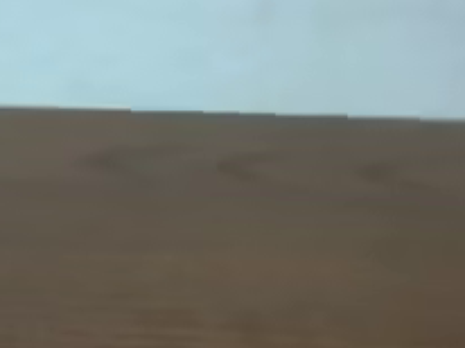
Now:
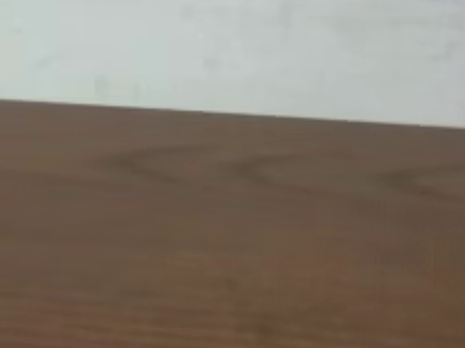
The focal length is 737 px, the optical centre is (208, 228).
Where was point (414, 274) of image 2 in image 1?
[398, 267]
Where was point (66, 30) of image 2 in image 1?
[44, 35]
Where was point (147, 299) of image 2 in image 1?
[133, 301]
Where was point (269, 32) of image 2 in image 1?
[247, 31]
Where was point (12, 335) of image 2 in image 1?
out of view
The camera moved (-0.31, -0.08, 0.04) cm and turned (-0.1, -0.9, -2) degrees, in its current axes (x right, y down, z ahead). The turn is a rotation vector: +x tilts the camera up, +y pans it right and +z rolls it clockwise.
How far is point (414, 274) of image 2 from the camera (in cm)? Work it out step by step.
In image 1: (398, 267)
Lens distortion: small
With the camera's turn undone = (398, 267) rotated by (0.1, 0.9, 2) degrees = (409, 273)
Shift in x = 409 - 414 = -5 px, too small to triangulate
Depth by eye ≈ 42.8 cm
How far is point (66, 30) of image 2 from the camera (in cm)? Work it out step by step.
In image 1: (44, 35)
Lens distortion: small
With the camera's turn undone = (44, 35) rotated by (0.1, 0.9, 2) degrees = (63, 29)
Shift in x = 63 - 66 = -3 px, too small to triangulate
Depth by eye ≈ 58.0 cm
